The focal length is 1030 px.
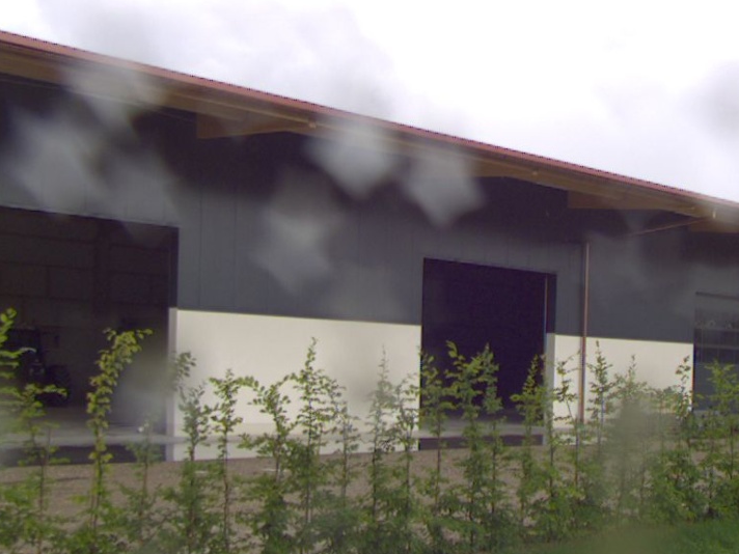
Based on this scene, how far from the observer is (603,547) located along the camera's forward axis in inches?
378

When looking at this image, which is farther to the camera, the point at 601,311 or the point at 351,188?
the point at 601,311

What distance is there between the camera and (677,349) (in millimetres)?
38315

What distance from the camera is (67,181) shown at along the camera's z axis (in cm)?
2415

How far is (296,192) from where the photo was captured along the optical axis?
1104 inches

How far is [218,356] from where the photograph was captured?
86.2ft

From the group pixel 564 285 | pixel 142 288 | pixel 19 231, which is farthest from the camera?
pixel 142 288

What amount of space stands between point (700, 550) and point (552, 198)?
25.2 metres

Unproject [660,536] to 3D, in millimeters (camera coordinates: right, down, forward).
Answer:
(2967, 2535, 10170)

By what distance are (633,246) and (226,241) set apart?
16.7 metres

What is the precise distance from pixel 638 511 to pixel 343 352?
59.6 feet

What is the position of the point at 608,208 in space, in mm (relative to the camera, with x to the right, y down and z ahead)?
(8388, -2312, 36026)

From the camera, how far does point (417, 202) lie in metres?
30.7

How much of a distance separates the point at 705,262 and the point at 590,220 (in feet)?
22.9

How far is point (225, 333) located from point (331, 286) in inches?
139

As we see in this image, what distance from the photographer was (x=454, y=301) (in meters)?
61.1

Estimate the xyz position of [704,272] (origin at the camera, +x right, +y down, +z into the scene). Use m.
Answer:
(12.98, -0.16, 39.55)

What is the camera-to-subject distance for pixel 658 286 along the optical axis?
37703 mm

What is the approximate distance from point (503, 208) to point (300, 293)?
824 cm

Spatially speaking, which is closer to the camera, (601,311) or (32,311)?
(601,311)

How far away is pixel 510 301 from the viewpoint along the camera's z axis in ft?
210

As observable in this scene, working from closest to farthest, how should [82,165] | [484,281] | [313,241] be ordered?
1. [82,165]
2. [313,241]
3. [484,281]
